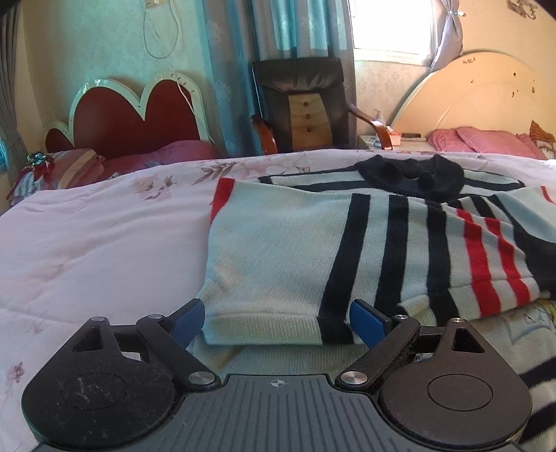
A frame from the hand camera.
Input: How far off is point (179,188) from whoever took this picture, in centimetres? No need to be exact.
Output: 35 cm
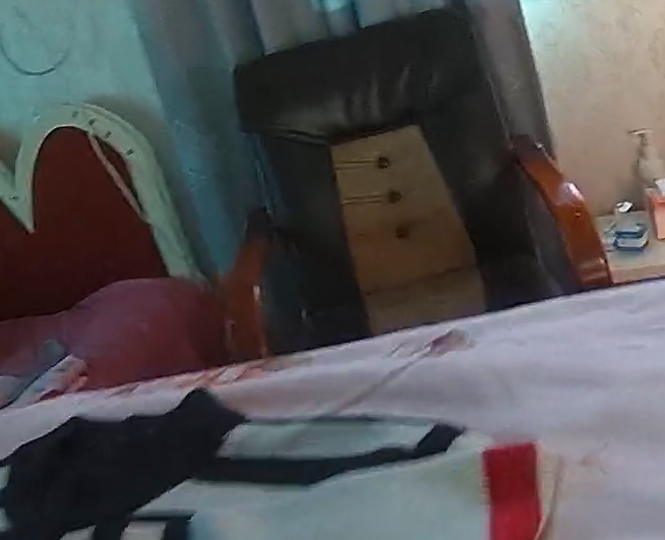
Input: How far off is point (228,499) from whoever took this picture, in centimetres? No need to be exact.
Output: 33 cm
